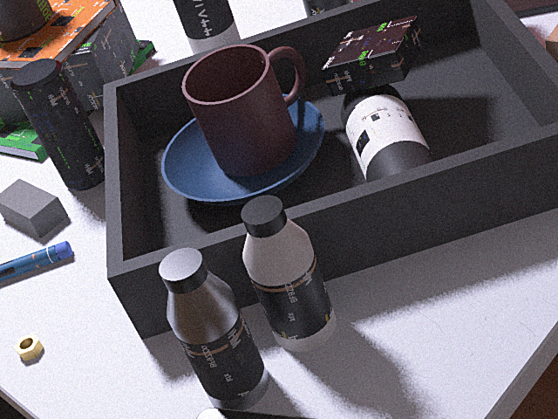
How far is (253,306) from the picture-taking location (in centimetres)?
71.5

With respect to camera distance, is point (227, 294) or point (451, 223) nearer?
point (227, 294)

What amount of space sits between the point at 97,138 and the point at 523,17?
46.8cm

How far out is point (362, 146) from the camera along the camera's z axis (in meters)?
0.75

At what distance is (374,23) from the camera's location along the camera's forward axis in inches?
35.39

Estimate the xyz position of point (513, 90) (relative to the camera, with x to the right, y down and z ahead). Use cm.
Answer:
(22.5, -11.4, 83.4)

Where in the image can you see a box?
(374, 56)

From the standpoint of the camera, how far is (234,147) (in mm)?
799

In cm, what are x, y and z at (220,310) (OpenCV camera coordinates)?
(-3.9, 6.8, 58.3)

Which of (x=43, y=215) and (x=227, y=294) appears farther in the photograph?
(x=43, y=215)

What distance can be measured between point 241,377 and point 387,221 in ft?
0.56

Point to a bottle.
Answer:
[286, 277]

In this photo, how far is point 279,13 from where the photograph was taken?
108.0 centimetres

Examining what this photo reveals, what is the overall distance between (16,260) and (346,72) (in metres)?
0.35

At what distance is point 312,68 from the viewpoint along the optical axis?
36.21 inches

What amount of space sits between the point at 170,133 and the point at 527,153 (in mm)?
410

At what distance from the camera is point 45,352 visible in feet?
2.43

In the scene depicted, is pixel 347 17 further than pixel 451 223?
Yes

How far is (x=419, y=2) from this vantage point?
2.929 ft
